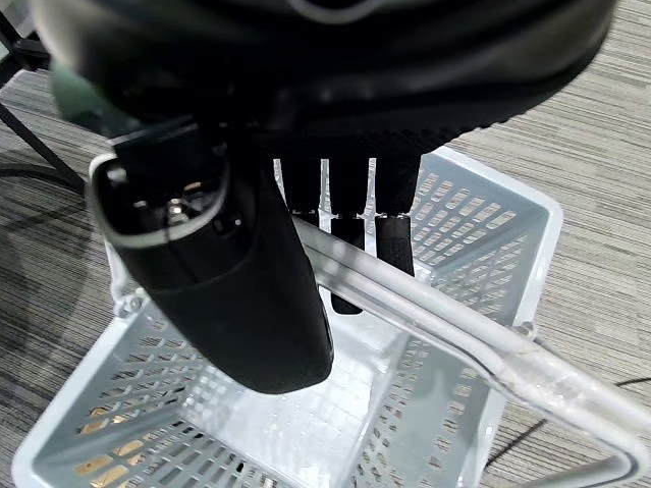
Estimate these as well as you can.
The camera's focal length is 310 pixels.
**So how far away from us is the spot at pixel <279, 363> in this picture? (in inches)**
approx. 3.3 inches

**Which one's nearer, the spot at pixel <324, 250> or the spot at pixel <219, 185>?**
the spot at pixel <219, 185>

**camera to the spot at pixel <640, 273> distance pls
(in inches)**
approx. 26.3 inches

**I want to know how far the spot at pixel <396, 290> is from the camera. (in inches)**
approx. 3.9 inches

